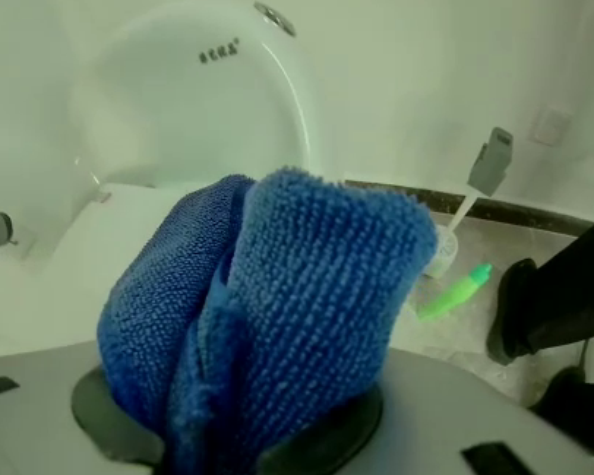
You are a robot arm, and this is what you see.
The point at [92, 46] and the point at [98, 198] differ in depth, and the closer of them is the point at [92, 46].
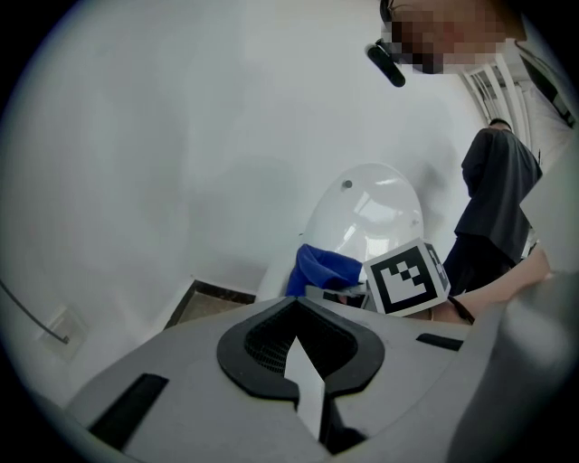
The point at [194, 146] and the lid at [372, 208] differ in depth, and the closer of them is the lid at [372, 208].
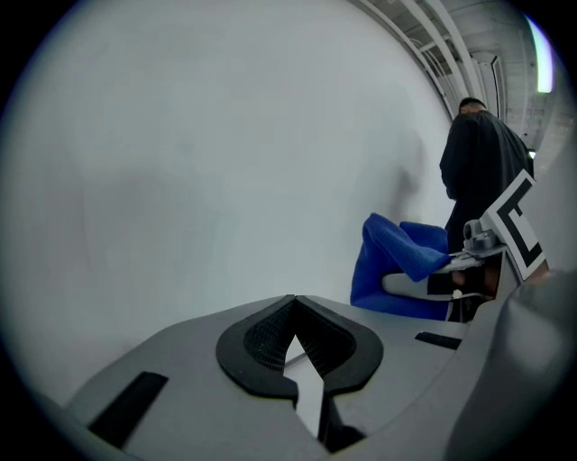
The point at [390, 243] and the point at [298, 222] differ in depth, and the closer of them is the point at [390, 243].
